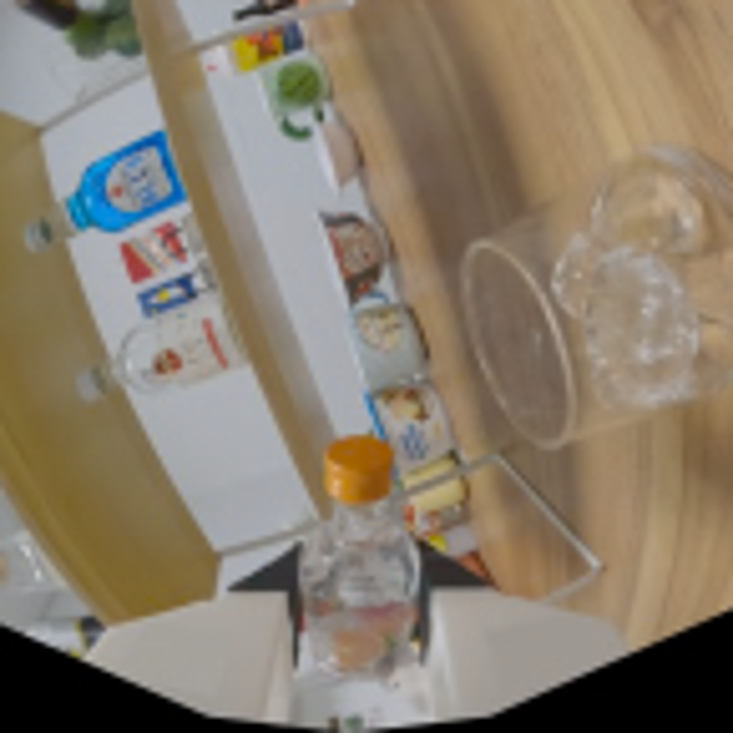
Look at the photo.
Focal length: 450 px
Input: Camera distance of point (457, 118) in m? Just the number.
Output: 0.248
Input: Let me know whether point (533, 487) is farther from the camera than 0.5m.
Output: No.
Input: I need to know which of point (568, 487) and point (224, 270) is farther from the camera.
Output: point (568, 487)
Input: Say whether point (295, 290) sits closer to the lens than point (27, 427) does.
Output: No.
